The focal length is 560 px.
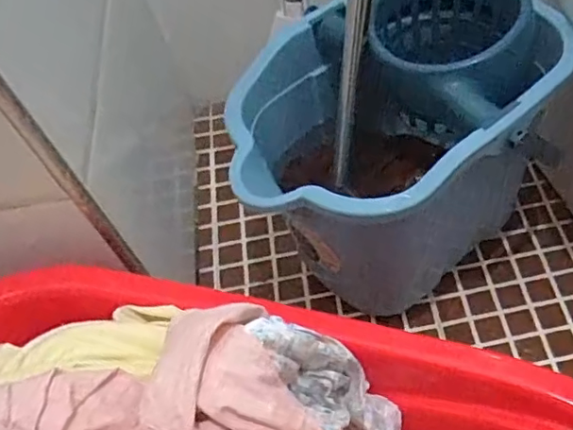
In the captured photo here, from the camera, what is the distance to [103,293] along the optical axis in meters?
0.572

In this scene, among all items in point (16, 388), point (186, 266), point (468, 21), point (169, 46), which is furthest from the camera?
point (169, 46)

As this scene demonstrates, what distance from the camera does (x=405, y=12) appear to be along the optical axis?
0.717 metres

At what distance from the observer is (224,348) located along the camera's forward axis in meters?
0.420

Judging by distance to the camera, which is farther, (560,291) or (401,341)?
(560,291)

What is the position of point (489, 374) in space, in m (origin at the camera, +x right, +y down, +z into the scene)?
(0.173, 0.136, 0.440)

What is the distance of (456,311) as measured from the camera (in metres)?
0.732

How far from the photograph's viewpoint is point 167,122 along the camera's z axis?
45.69 inches

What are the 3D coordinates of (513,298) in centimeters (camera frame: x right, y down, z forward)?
(31.7, 11.5, 72.9)

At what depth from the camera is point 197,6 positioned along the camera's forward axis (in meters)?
1.005

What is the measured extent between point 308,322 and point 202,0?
0.659 m

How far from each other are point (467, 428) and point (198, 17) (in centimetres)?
80.9

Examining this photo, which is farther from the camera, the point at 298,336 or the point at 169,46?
the point at 169,46

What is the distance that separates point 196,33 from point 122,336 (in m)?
0.655

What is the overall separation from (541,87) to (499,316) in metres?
0.311

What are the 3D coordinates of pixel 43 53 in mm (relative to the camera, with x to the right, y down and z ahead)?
(-381, -251, 1059)

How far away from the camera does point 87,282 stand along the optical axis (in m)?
0.576

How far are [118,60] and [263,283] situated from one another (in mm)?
497

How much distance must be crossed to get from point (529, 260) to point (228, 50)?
63.1 cm

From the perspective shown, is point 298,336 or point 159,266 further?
point 159,266

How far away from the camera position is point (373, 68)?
2.121 feet

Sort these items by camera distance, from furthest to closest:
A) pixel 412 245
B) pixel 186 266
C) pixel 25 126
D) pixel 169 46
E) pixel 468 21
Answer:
1. pixel 169 46
2. pixel 186 266
3. pixel 412 245
4. pixel 468 21
5. pixel 25 126

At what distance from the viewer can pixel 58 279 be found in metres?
0.578
